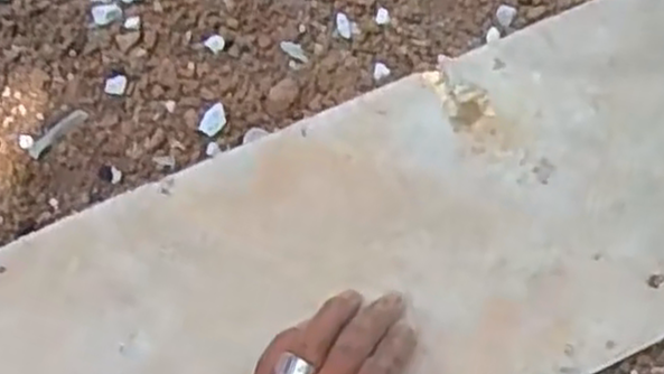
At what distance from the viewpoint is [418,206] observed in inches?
21.91

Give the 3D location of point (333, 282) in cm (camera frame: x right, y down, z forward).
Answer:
(0.1, 6.2, 53.1)

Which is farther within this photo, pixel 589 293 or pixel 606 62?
pixel 606 62

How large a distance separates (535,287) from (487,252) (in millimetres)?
39

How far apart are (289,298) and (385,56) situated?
0.199m

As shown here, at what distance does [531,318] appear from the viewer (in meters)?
0.531

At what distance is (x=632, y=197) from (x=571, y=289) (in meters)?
0.079

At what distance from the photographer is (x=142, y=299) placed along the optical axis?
0.525 m

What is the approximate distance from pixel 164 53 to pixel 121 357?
224 millimetres

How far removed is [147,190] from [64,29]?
0.150 metres

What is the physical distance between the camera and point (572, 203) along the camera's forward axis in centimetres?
55.9

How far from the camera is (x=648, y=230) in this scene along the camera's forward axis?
55.6 cm

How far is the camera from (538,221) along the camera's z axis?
1.813ft

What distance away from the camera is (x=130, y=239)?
21.16 inches

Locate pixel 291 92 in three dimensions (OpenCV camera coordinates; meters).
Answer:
(-0.028, -0.066, 0.607)

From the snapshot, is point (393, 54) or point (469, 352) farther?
point (393, 54)

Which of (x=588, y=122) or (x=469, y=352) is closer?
(x=469, y=352)

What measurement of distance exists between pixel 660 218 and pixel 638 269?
0.039 metres

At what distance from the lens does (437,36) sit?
618mm

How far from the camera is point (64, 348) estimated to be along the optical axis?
1.697ft

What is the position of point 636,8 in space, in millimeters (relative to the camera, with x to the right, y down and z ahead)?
(218, -126, 606)
